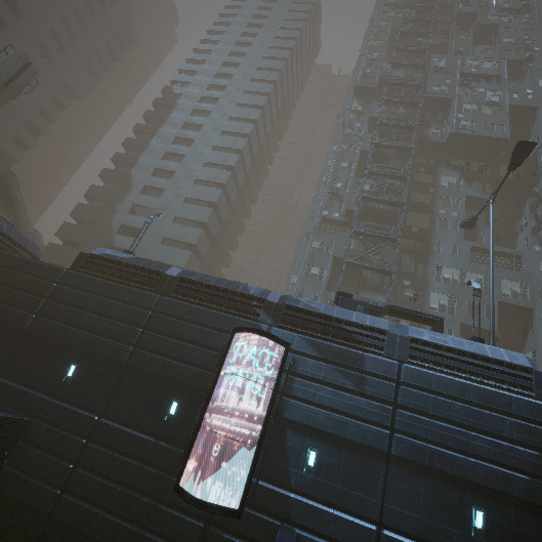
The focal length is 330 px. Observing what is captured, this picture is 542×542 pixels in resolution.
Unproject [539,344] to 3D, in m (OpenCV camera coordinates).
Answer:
(22.46, 6.13, 27.87)

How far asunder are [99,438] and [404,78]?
1937 inches

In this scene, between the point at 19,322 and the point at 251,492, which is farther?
the point at 19,322

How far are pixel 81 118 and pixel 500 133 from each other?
81530 mm

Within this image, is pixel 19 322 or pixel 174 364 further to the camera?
pixel 19 322

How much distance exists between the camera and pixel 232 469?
13.2 metres

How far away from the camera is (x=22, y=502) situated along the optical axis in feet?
43.4

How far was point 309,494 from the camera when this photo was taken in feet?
41.7

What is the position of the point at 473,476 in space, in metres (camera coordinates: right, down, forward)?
(7.45, 7.55, 12.37)

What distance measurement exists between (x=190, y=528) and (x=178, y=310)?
342 inches

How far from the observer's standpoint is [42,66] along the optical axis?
149 feet

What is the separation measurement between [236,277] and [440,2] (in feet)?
198

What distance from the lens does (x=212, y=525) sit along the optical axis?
12.5 m

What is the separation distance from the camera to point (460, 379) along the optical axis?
14.0m

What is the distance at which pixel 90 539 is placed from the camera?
12637 mm

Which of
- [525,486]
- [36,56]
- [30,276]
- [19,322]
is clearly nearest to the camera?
[525,486]

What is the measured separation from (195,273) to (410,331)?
1154 cm

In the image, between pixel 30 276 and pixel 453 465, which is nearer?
pixel 453 465

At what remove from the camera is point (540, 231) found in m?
32.8

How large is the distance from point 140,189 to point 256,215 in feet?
118

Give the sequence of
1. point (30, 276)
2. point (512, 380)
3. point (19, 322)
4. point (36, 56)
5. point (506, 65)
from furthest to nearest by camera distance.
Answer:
point (36, 56) > point (506, 65) > point (30, 276) > point (19, 322) > point (512, 380)

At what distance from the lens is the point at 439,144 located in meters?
38.0

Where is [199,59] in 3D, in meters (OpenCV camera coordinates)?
(-11.87, -34.86, 52.90)
